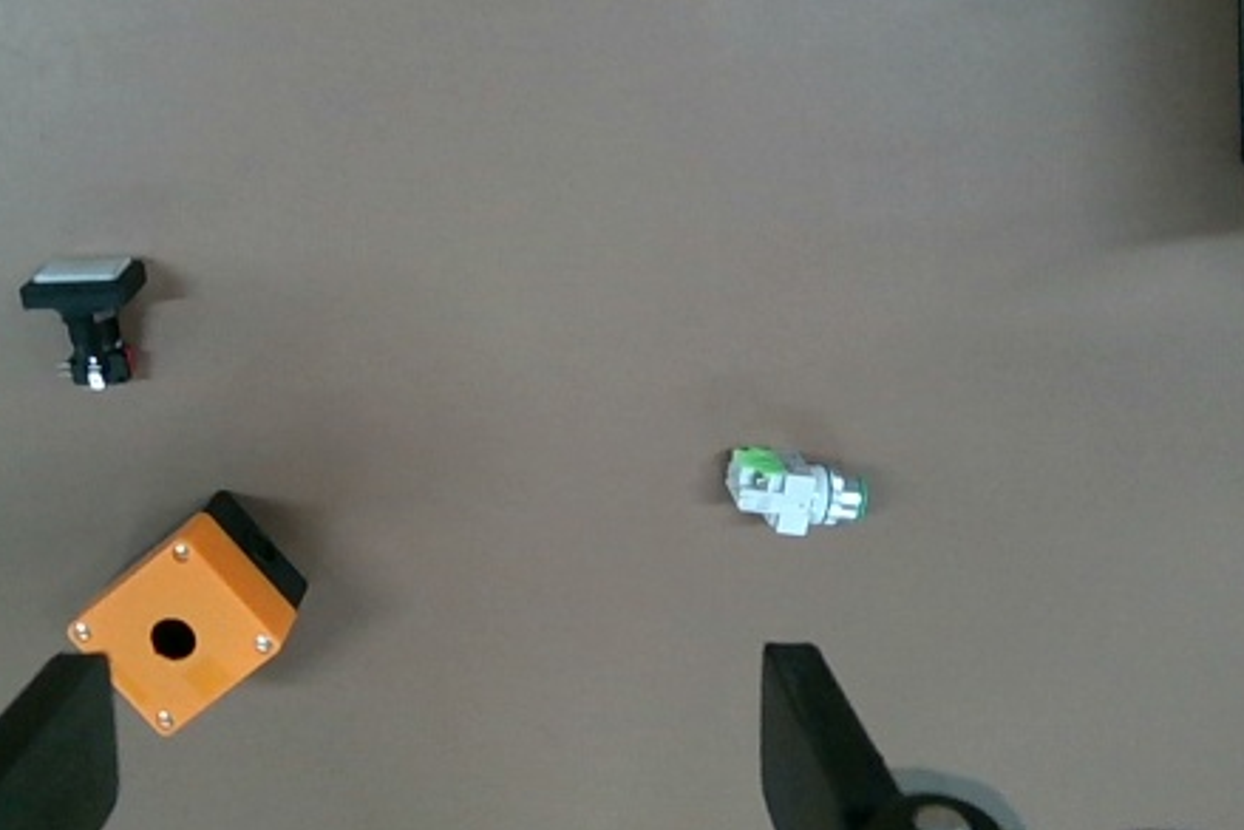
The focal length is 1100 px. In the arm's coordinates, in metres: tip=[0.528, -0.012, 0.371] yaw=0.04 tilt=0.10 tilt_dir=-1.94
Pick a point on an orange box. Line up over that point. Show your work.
Orange box: pixel (199, 613)
Going straight down, the gripper lands at: (523, 246)
Offset right in the image ≈ -0.152 m
Offset up in the image ≈ -0.161 m
Image right, in the arm's axes = (cos(yaw), sin(yaw)) = (cos(0.04), sin(0.04)) = (0.999, 0.040)
Image up, in the arm's axes = (-sin(yaw), cos(yaw)) = (-0.040, 0.999)
Move = offset right × image right + offset up × image up = -0.152 × (0.999, 0.040) + (-0.161) × (-0.040, 0.999) = (-0.145, -0.167) m
Target = tip + move = (0.528, -0.012) + (-0.145, -0.167) = (0.383, -0.179) m
Length of the move = √((-0.145)² + (-0.167)²) = 0.221 m
Lined up already (within 0.02 m)? 0.221 ≥ 0.02, so no
